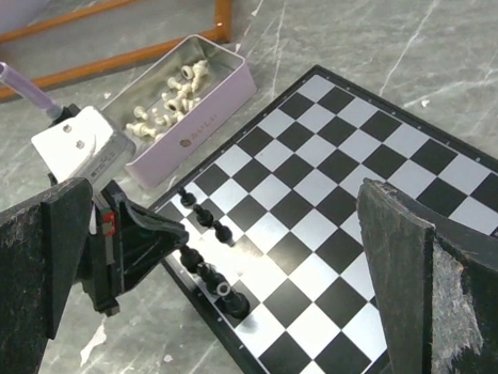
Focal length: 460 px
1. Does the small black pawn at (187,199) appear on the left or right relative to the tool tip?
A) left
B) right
A) left
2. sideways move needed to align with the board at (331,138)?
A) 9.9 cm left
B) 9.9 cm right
B) 9.9 cm right
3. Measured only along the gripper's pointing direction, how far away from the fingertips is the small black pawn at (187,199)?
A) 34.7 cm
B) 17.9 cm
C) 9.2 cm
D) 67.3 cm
B) 17.9 cm
